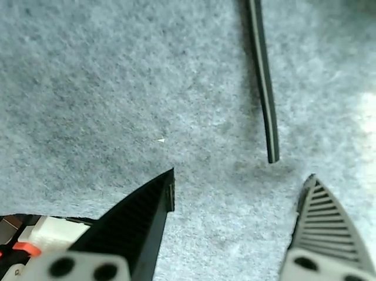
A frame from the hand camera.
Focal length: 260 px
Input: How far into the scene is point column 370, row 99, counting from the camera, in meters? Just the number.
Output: 0.097
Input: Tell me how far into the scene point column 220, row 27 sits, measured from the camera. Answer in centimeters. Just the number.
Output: 9.1
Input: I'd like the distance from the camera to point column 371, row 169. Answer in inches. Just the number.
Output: 4.6
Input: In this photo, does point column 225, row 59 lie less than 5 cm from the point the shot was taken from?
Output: no
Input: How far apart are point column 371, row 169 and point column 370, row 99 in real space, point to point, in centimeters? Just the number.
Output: 3.7
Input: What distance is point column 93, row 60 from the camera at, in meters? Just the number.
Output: 0.108
